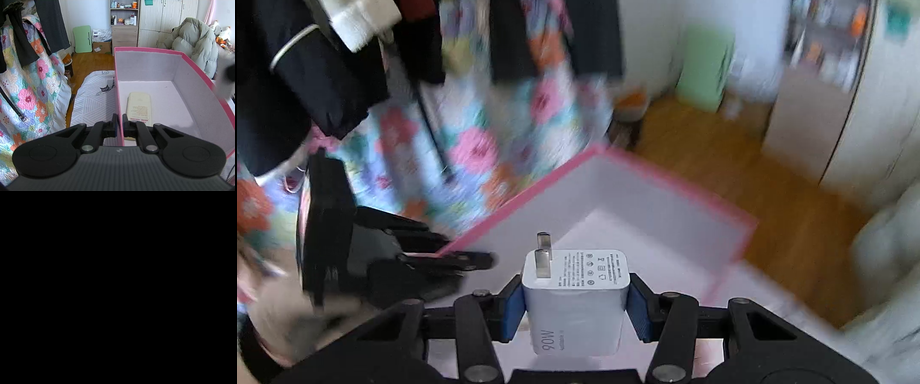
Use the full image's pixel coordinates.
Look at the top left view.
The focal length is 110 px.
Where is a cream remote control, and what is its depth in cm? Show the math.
Position in the image: (138, 107)
Edge pixels: (126, 108), (151, 108)
Apparent span = 151 - 126 = 25 px
True span ≈ 5.5 cm
Depth = focal length * true span / apparent span = 110 * 5.5 / 25 = 24.2 cm
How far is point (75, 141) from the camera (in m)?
0.067
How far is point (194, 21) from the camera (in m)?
0.652
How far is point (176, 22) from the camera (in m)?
1.490
